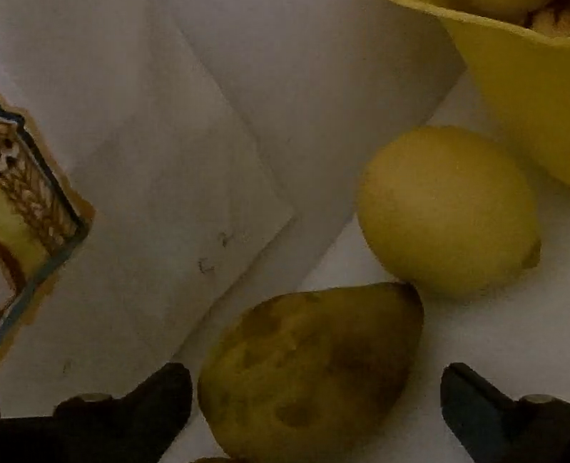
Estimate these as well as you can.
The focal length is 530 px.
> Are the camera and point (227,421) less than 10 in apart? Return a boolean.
True
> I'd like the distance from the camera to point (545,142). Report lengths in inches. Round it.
6 in.
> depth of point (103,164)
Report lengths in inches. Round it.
6 in.
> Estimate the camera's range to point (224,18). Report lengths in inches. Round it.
6 in.
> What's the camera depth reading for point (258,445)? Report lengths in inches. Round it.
5 in.
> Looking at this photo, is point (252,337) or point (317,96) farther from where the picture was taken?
Point (317,96).
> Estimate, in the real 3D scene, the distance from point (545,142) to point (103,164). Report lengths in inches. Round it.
5 in.
